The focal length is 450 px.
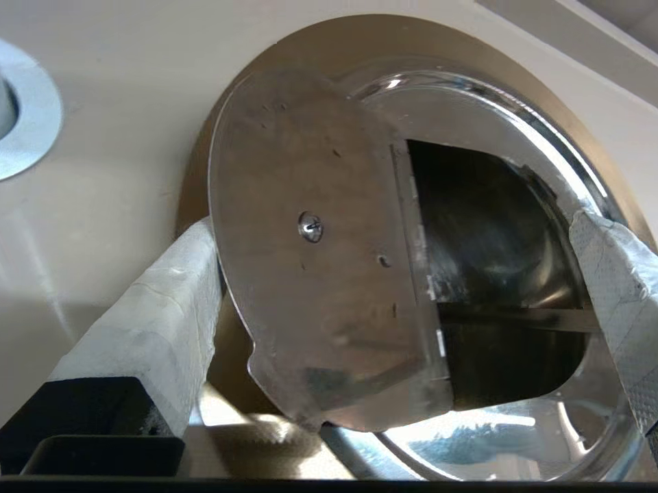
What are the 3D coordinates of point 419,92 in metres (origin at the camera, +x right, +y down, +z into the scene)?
(0.052, -0.088, 0.252)

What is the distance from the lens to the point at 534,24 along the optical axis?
328 mm

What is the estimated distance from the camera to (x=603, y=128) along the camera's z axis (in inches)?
13.38

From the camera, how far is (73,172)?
168mm

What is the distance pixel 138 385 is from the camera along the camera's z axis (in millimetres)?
76

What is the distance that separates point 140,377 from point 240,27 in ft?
0.645

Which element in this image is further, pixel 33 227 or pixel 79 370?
pixel 33 227

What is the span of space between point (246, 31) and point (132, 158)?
93mm

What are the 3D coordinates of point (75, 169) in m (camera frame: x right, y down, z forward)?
(-0.091, -0.028, 0.169)

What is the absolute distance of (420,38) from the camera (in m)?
0.269

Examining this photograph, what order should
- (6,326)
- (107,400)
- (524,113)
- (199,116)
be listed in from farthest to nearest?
1. (524,113)
2. (199,116)
3. (6,326)
4. (107,400)

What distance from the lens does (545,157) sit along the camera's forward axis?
0.280m

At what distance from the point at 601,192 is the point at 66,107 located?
0.978ft

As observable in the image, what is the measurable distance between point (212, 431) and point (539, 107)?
27.9 cm

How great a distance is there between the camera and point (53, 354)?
0.147 metres

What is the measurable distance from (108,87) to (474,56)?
218 millimetres

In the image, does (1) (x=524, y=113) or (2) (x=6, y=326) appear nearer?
(2) (x=6, y=326)

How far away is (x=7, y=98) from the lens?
16.0 cm

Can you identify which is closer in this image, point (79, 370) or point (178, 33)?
point (79, 370)

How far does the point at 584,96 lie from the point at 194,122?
1.020 feet

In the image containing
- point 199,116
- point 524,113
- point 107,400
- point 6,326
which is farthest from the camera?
point 524,113

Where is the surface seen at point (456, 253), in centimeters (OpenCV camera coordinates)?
(6.5, 0.4, 22.4)

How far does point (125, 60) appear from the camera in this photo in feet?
0.632
